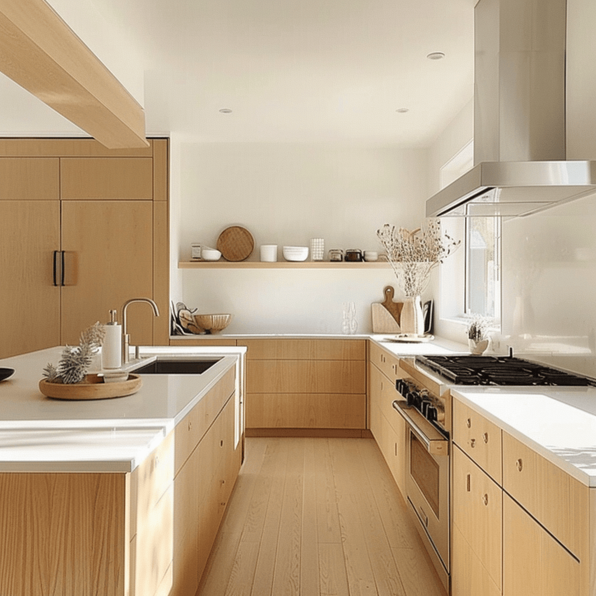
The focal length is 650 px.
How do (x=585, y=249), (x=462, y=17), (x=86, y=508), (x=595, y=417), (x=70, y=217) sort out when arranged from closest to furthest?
(x=86, y=508)
(x=595, y=417)
(x=585, y=249)
(x=462, y=17)
(x=70, y=217)

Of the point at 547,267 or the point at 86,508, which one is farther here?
the point at 547,267

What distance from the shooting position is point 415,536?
321 cm

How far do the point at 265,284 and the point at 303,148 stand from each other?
4.24 feet

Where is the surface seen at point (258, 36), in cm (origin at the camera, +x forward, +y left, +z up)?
(334, 21, 135)

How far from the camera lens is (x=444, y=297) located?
533 cm

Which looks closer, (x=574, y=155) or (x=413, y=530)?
(x=574, y=155)

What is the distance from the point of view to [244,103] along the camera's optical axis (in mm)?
4562

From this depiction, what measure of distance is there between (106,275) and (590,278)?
397 cm

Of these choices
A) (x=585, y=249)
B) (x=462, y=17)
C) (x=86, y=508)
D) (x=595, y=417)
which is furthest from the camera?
(x=462, y=17)

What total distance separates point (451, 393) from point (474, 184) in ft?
2.60

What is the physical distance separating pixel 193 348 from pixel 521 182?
240 centimetres

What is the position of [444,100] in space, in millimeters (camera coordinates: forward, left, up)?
(4410, -1000, 1345)

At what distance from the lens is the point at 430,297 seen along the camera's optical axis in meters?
5.88

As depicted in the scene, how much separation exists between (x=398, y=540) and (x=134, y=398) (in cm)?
162

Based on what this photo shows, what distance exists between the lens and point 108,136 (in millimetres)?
3186

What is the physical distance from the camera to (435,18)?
10.1ft

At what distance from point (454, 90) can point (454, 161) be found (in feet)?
2.68

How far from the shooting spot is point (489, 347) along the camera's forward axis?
3861 mm

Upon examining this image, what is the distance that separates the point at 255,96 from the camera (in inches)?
173

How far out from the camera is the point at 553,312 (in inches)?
116

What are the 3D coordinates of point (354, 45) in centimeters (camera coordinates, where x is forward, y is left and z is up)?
(346, -30, 135)

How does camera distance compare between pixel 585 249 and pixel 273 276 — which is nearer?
pixel 585 249
